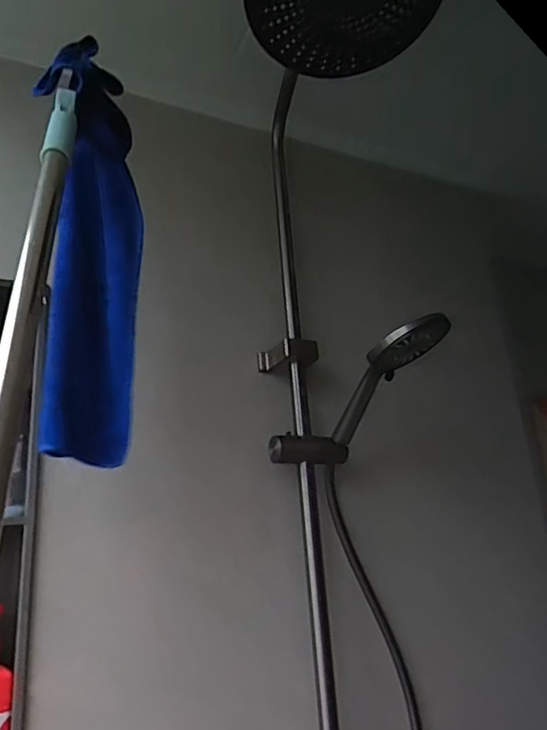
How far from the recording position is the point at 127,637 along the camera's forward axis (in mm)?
751

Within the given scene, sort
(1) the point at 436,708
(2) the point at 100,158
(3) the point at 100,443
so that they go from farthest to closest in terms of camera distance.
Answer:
(1) the point at 436,708 > (2) the point at 100,158 > (3) the point at 100,443

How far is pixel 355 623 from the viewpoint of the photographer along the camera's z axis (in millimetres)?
808

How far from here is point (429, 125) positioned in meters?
0.876

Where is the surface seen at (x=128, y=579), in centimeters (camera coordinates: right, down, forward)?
(-20.0, 29.6, 77.8)

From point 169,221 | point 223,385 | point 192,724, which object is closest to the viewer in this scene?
point 192,724

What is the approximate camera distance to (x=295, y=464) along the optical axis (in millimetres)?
770

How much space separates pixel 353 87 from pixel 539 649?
1.124 meters

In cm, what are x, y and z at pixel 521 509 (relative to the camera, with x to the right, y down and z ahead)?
(41.6, 24.3, 94.8)

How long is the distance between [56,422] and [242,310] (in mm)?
428

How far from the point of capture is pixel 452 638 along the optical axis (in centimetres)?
116.9

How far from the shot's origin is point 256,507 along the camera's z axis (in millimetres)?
782

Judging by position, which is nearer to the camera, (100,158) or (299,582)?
(100,158)

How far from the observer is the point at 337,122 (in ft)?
3.482

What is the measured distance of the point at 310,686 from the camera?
704 millimetres

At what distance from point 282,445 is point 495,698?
2.788 feet

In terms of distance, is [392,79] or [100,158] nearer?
[100,158]

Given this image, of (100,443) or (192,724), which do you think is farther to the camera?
(192,724)

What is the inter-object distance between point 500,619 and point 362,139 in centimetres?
95.2

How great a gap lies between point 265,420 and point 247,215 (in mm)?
350

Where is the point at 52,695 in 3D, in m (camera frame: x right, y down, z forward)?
(-0.276, 0.414, 0.706)

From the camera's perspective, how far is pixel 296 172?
44.58 inches

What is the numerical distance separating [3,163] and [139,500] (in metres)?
0.520
